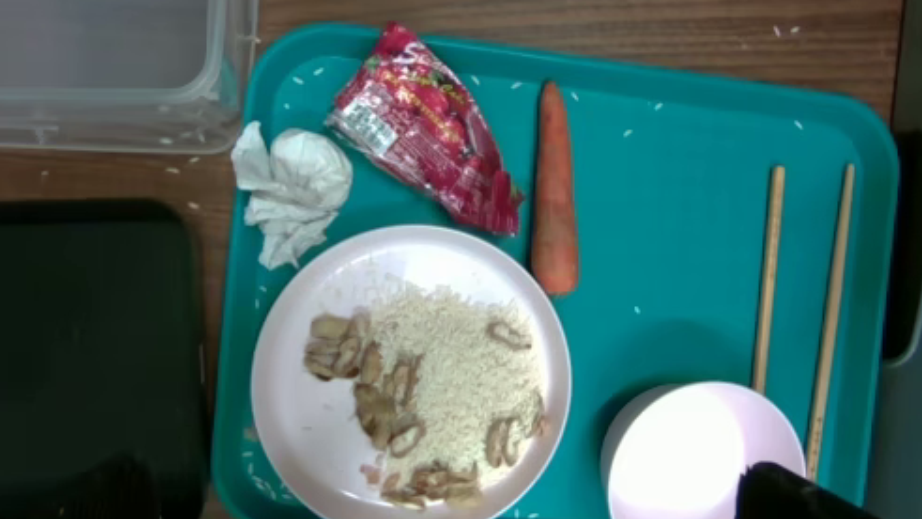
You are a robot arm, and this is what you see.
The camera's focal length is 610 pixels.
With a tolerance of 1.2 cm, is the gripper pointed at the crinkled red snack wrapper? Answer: nope
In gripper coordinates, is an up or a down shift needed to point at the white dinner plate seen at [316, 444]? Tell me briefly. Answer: Move down.
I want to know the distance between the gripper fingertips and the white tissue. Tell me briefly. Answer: Something like 26.4 cm.
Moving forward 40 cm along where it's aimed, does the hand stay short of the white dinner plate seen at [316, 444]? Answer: nope
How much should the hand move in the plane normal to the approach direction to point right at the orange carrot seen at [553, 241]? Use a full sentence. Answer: It's 6.1 cm to the right and 6.9 cm down in the gripper's frame.
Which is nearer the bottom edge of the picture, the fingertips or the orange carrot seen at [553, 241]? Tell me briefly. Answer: The fingertips are nearer the bottom of the picture than the orange carrot seen at [553, 241].
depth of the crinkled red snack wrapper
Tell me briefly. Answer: It's about 35.2 cm away.
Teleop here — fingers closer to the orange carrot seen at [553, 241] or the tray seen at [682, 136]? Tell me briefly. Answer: The orange carrot sits closer.
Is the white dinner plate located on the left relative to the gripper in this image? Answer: yep
